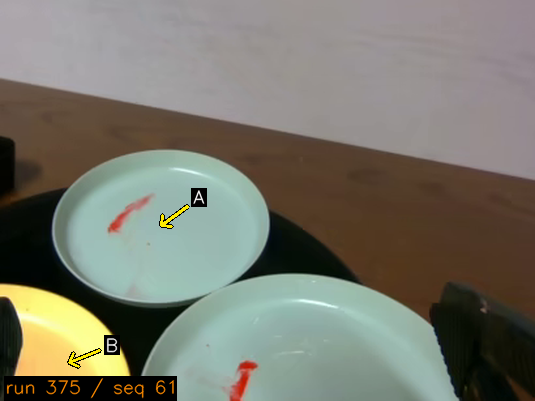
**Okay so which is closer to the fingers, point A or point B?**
Looks like point B.

